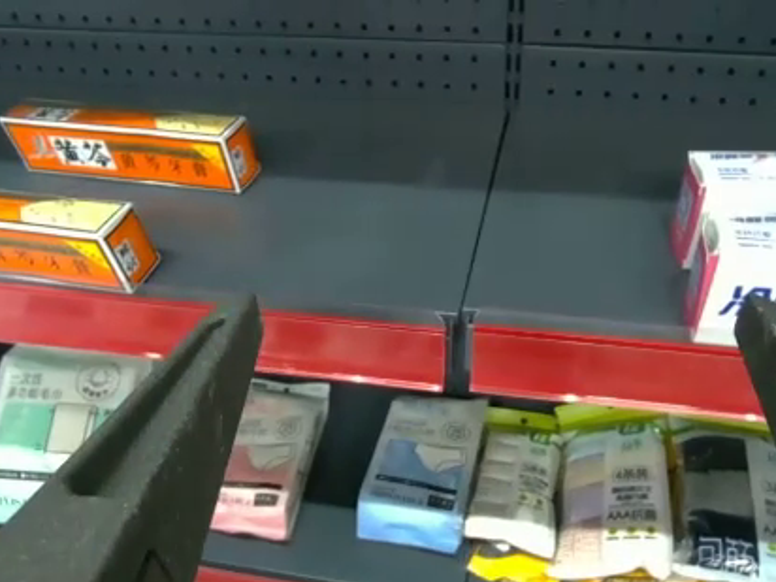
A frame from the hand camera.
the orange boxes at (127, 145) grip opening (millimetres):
51
